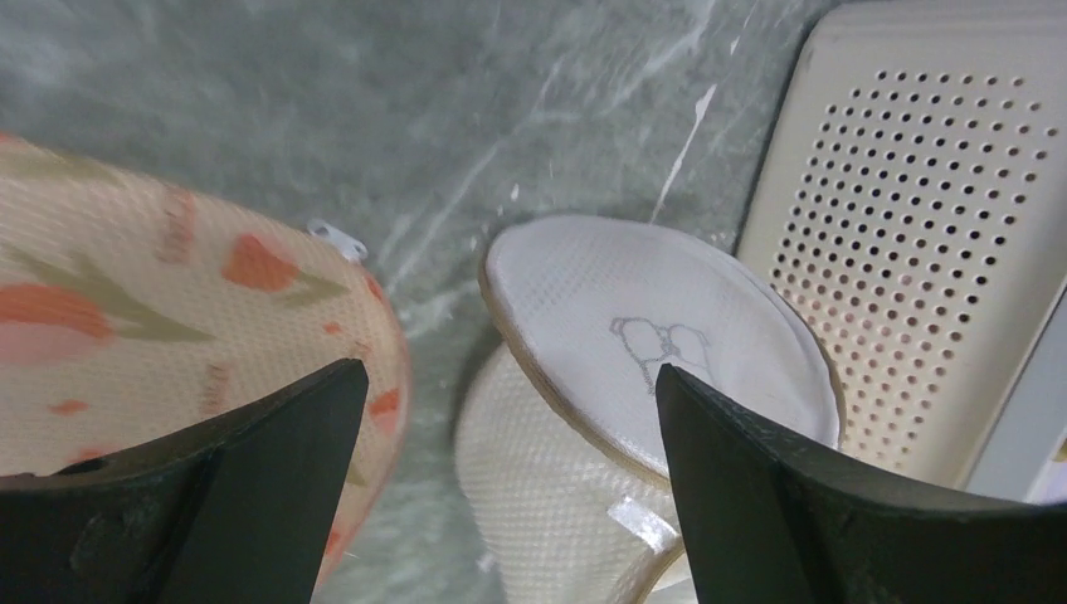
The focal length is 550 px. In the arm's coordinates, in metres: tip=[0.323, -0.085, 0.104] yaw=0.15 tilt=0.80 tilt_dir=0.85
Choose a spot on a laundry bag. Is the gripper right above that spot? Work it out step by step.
Laundry bag: at (179, 305)
Spot straight below the gripper: (367, 272)
Error right in the picture ≈ -0.068 m
Error up in the picture ≈ 0.014 m, after correcting for the viewing angle (in raw pixels, the point is below the landing spot)
Picture right, in the arm's axes = (cos(yaw), sin(yaw)) = (cos(0.15), sin(0.15)) = (0.989, 0.149)
Picture up, in the arm's axes = (-sin(yaw), cos(yaw)) = (-0.149, 0.989)
Move = error right * picture right + error up * picture up = -0.068 * (0.989, 0.149) + 0.014 * (-0.149, 0.989) = (-0.069, 0.004) m
Goal = tip + move = (0.323, -0.085) + (-0.069, 0.004) = (0.254, -0.081) m
Length of the move = sqrt((-0.069)^2 + 0.004^2) = 0.069 m
Lined up (within 0.02 m)? 0.069 >= 0.02, so no
